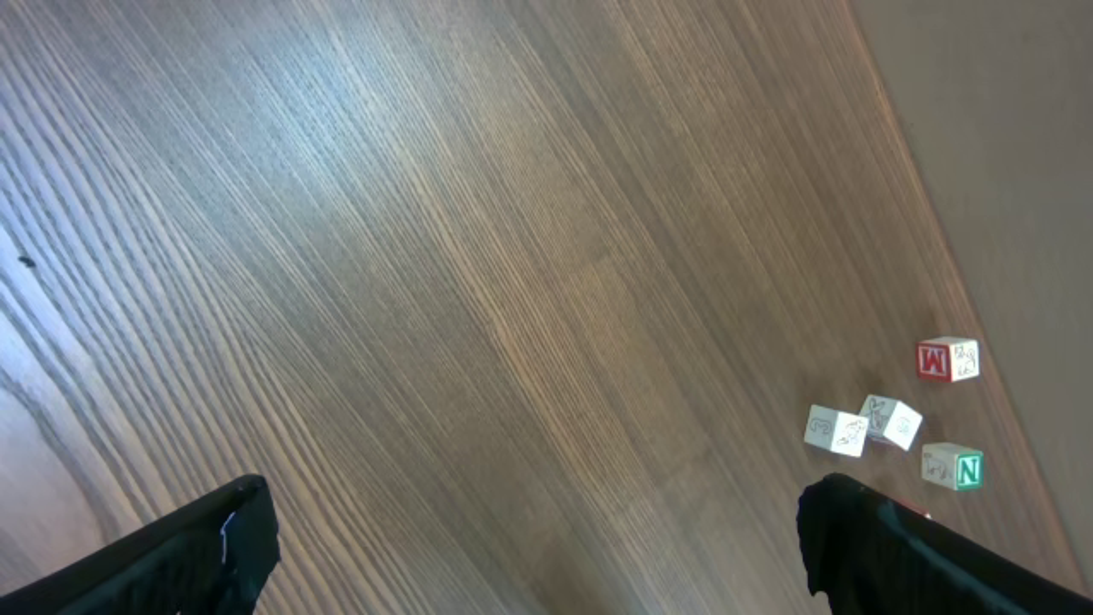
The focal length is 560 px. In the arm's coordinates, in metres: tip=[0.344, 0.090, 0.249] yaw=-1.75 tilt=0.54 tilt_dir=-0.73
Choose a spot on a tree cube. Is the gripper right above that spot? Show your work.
Tree cube: pixel (837, 429)
Going straight down, the gripper lands at: (421, 360)
Offset right in the image ≈ 0.299 m
Offset up in the image ≈ -0.054 m
Image right, in the arm's axes = (cos(yaw), sin(yaw)) = (cos(-1.75), sin(-1.75)) = (-0.178, -0.984)
Image up, in the arm's axes = (-sin(yaw), cos(yaw)) = (0.984, -0.178)
Move = offset right * image right + offset up * image up = 0.299 * (-0.178, -0.984) + (-0.054) * (0.984, -0.178) = (-0.106, -0.285) m
Target = tip + move = (0.344, 0.090) + (-0.106, -0.285) = (0.238, -0.195) m
Distance to move = sqrt((-0.106)^2 + (-0.285)^2) = 0.304 m
Lined up (within 0.02 m)? 0.304 >= 0.02, so no
